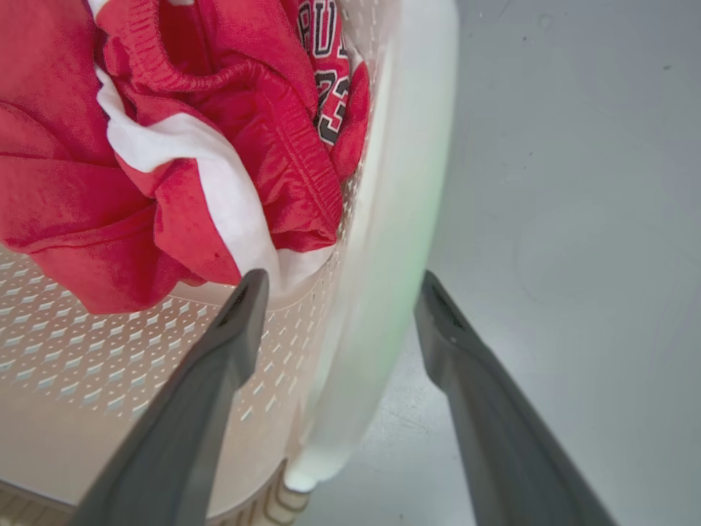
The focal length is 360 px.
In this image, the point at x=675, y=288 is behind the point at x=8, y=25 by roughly 9.0 centimetres.
